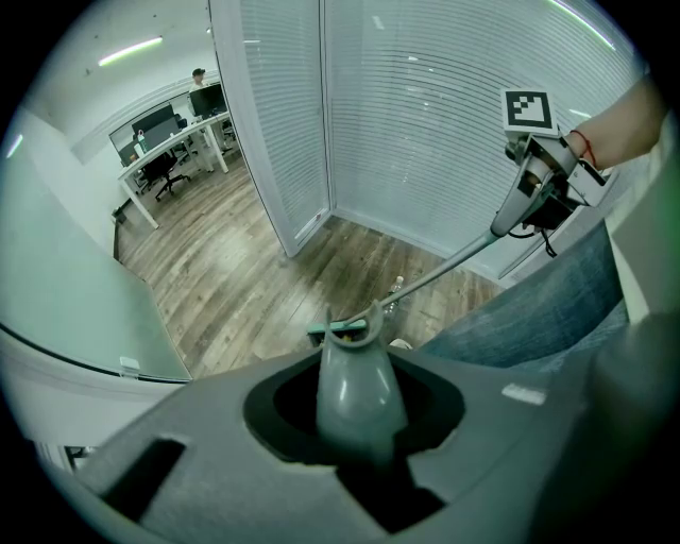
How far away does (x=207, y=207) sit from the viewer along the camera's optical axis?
4.183 ft

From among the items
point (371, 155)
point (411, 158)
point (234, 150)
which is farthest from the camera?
point (234, 150)

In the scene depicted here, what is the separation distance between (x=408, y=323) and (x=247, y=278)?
915mm

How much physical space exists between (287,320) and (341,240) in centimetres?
57.3

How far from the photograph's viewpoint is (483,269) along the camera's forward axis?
84.2 cm

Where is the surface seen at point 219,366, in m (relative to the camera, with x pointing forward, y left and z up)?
(0.592, 0.607, -0.471)

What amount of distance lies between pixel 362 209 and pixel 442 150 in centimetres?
59.3

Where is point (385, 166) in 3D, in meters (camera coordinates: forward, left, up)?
(0.721, -0.211, 0.531)

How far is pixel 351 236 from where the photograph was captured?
3.356 ft

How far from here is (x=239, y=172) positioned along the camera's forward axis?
1.676 metres

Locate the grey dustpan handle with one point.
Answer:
(356,393)

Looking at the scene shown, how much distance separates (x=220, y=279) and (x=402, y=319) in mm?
1069

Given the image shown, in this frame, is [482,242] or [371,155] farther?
[371,155]

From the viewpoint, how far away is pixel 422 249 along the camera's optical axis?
38.35 inches

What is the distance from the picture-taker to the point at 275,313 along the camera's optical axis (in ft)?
2.453

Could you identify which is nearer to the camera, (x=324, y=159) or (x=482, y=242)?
(x=482, y=242)

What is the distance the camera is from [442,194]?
68.5 centimetres

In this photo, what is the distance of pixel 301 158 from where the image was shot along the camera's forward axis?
2.167ft
